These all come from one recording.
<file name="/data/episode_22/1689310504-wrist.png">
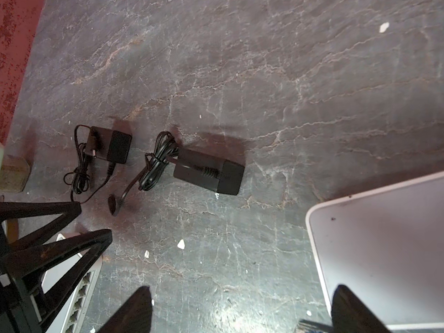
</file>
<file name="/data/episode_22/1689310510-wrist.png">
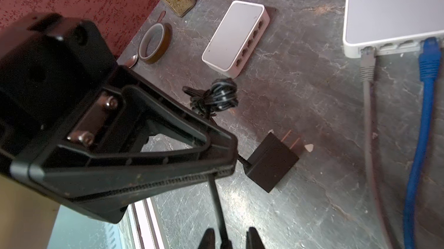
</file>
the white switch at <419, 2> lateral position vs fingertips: 17.6 centimeters to the right
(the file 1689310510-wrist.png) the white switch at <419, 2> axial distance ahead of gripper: 14.3 centimeters
